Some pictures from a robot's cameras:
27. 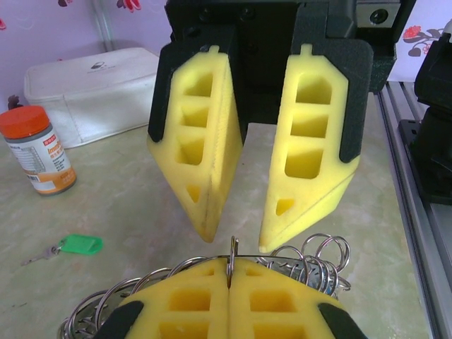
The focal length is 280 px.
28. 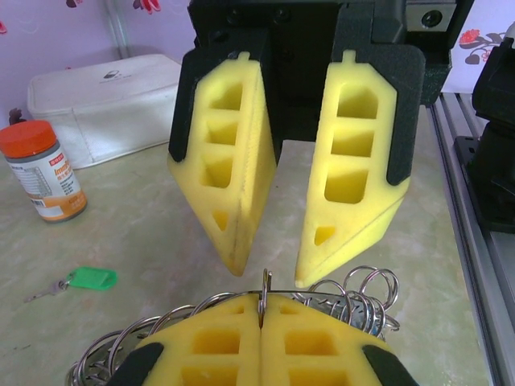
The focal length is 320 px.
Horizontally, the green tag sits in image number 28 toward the left.
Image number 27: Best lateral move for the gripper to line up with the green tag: left.
